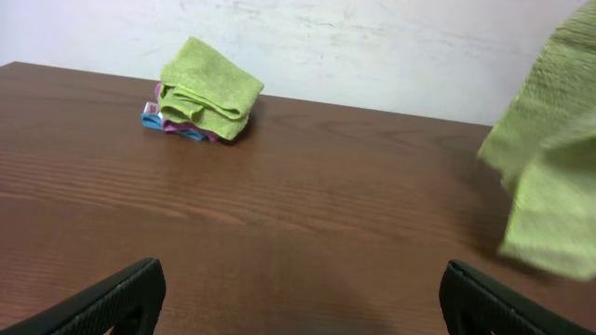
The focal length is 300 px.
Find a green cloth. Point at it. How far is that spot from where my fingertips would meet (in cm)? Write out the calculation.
Where the fingertips would meet: at (297, 274), depth ≈ 9.5 cm
Green cloth: at (209, 92), depth ≈ 40.6 cm
Ahead = object depth - fingertip depth = 40.6 - 9.5 = 31.1 cm
Right of the fingertips ≈ -12.0 cm
Down from the fingertips ≈ -13.5 cm
Straight-line distance = √(ahead² + right² + down²) = √(31.1² + (-12.0)² + (-13.5)²) = 36.0 cm
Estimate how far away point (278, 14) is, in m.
0.543
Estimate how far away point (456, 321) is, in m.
0.086
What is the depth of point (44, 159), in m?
0.363
